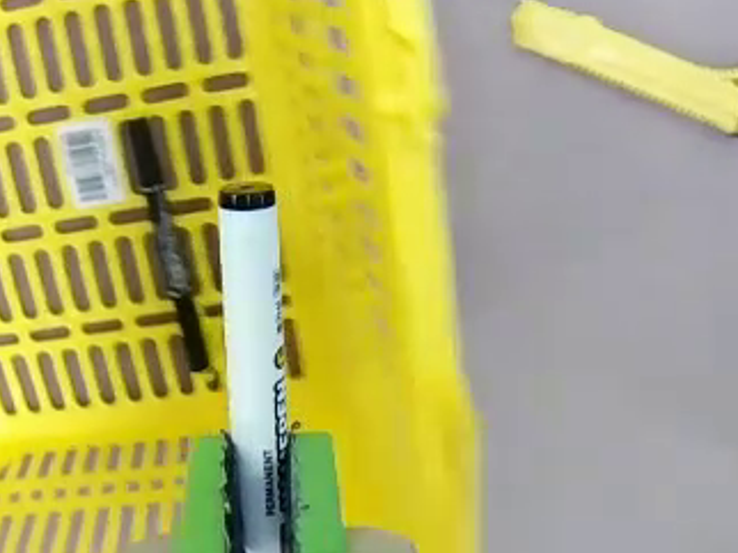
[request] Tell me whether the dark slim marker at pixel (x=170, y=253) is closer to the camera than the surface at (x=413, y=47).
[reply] Nope
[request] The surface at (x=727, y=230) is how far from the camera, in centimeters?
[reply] 42.0 cm
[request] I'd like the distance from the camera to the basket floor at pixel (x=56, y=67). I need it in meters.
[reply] 0.346 m
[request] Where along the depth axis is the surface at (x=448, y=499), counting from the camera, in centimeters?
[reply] 22.6 cm
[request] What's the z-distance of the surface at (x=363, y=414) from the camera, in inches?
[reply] 12.7 in
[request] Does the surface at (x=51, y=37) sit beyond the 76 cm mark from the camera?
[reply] Nope
